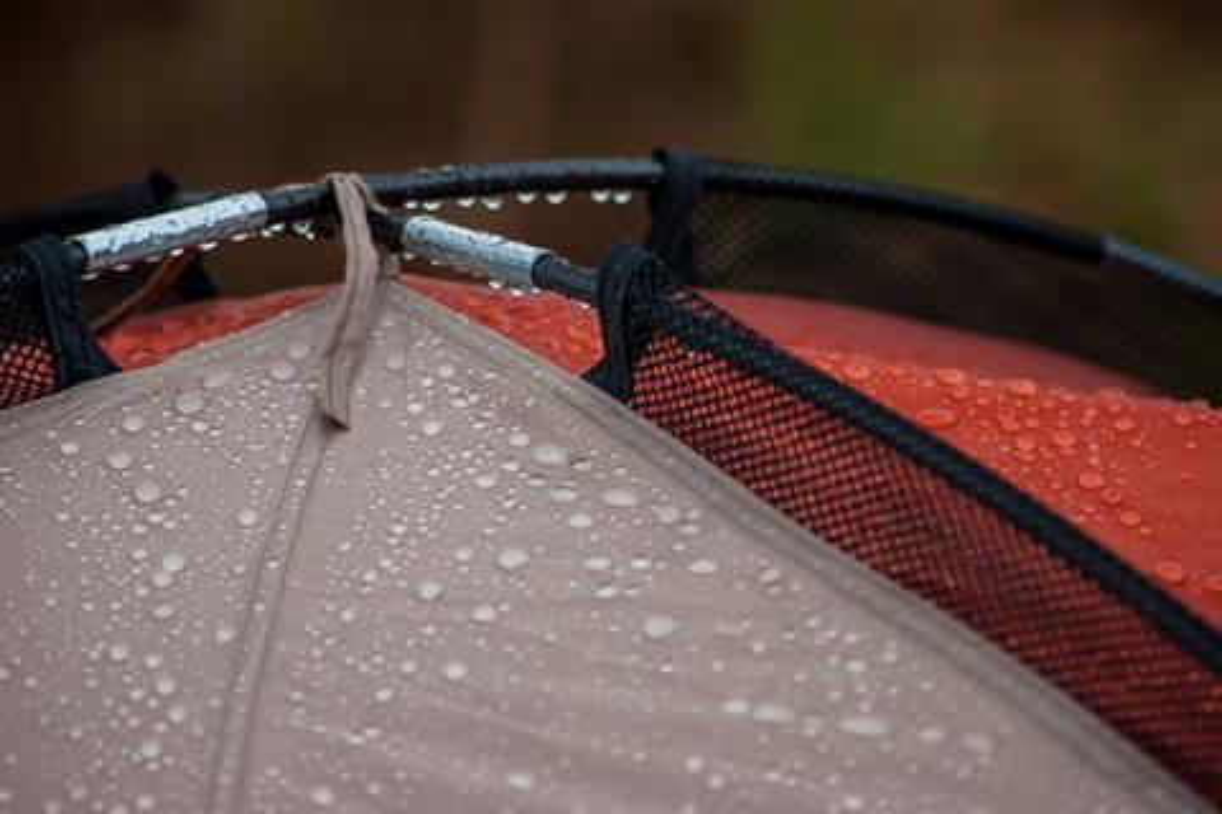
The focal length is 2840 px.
Compare the depth of the point at (1205,352) and the black webbing strap near (619,319); which is closer to the camera?
=> the black webbing strap near (619,319)
How far does the camera sit from the point at (688,253)?
=> The point at (688,253) sits about 127.5 cm away.
Say the depth of the grey fabric loop near (352,296).
=> 94.3 cm.
Which is farther away in this picture, the silver pole segment near (171,232) or the point at (632,657)?
=> The farther one is the silver pole segment near (171,232).
The point at (818,586) — depth?
=> It's 86.1 cm away.
